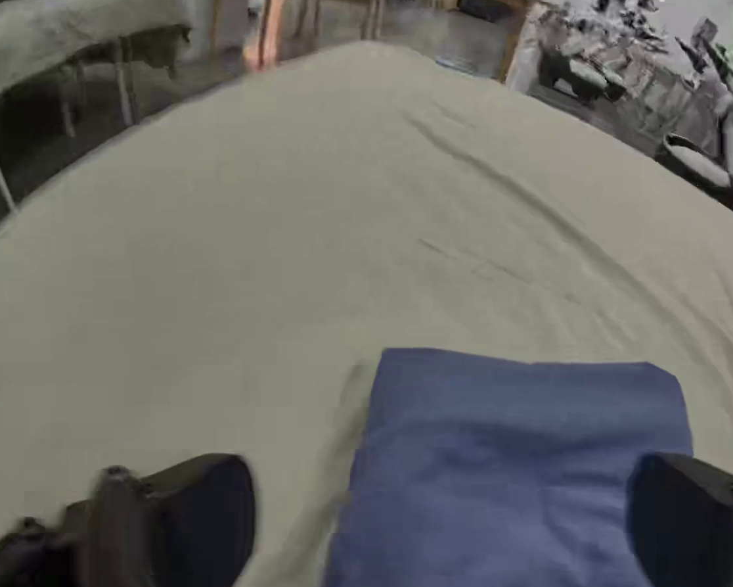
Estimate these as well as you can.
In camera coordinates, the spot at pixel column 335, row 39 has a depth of 265.8 cm.
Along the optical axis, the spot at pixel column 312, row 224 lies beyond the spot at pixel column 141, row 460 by 15.0 cm.
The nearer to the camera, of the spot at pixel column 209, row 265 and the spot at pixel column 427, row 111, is the spot at pixel column 209, row 265.
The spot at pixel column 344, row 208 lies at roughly 35.8 cm from the camera.
